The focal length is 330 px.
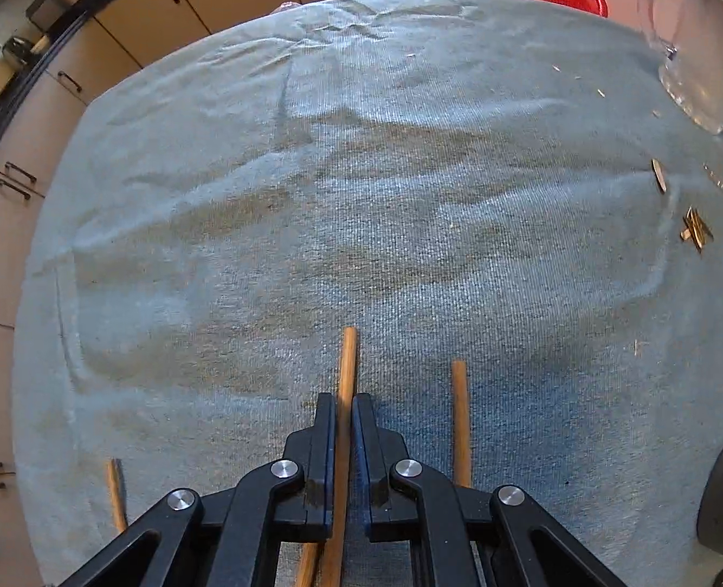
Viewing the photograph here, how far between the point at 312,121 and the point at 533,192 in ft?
0.40

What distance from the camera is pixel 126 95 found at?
0.23 m

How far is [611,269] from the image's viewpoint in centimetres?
12.1

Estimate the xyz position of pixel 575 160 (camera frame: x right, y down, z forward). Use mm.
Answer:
(112, -71, 137)

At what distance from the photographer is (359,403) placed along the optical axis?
0.11m

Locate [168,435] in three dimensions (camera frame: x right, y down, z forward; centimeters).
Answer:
(-9.5, 7.0, 13.3)

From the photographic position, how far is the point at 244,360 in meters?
0.14

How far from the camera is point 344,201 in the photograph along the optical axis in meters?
0.15

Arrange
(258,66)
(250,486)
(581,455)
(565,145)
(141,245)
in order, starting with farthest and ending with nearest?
(258,66) > (141,245) > (565,145) > (581,455) > (250,486)

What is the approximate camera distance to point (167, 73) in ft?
0.73

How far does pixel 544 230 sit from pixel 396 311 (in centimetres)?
7.7

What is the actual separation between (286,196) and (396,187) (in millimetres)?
53

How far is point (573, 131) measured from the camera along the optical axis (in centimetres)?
14.1

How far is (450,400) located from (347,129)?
140mm

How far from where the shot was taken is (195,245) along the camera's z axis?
0.517 ft

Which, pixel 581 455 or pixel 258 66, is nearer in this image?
pixel 581 455

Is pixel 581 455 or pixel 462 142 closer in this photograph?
pixel 581 455

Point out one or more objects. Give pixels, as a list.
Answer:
- clear glass jug (697, 51)
